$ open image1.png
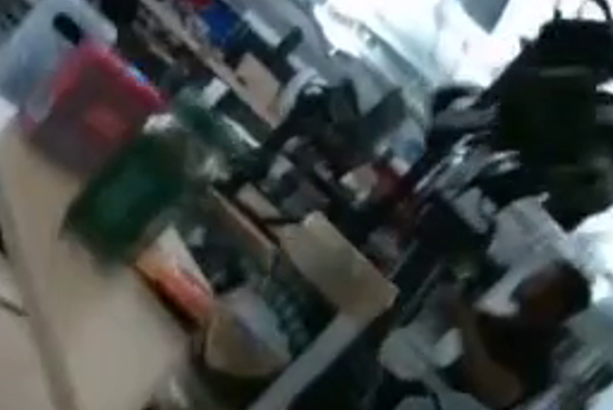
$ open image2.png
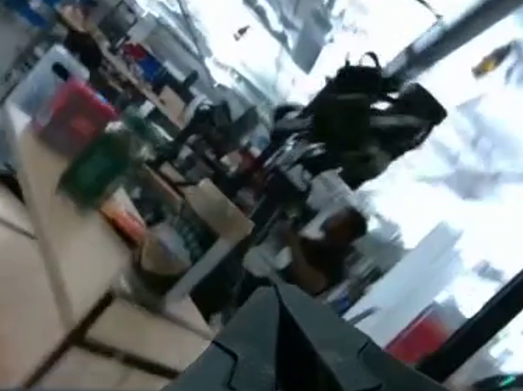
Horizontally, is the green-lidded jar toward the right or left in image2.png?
left
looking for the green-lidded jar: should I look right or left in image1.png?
left
